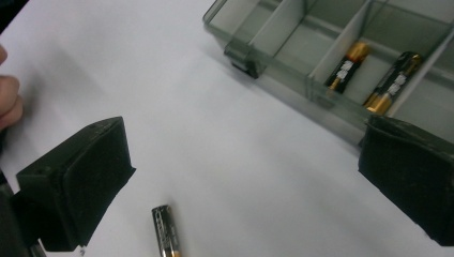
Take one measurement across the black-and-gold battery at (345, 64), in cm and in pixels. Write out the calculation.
Actual size: about 1.2 cm
Edge pixels: (340, 61), (355, 70)
Apparent size = sqrt((355 - 340)^2 + (70 - 61)^2) = 17 px
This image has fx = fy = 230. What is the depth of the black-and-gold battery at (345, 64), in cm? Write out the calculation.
Distance = focal length * actual size / apparent size = 230 * 1.2 / 17 = 16.2 cm
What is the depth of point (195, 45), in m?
0.230
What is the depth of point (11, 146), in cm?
27.6
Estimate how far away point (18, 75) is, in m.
0.307
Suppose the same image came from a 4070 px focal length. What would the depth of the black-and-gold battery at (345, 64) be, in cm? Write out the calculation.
Distance = focal length * actual size / apparent size = 4070 * 1.2 / 17 = 287.3 cm
